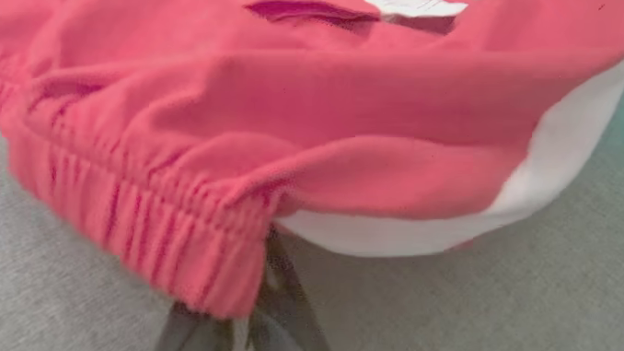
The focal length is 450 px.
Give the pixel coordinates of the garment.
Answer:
(293, 90)

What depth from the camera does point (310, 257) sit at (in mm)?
157

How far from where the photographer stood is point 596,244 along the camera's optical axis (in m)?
0.198

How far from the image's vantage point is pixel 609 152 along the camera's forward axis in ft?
0.797

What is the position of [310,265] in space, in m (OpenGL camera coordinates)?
(-0.001, -0.031, -0.155)

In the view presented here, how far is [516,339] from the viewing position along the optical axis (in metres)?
0.158

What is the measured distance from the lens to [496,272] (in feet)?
0.571

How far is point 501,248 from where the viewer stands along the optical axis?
18.2 centimetres

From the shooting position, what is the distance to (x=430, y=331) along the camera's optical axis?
0.493ft

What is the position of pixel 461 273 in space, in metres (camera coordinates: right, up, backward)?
(0.053, -0.035, -0.169)

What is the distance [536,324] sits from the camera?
164 millimetres
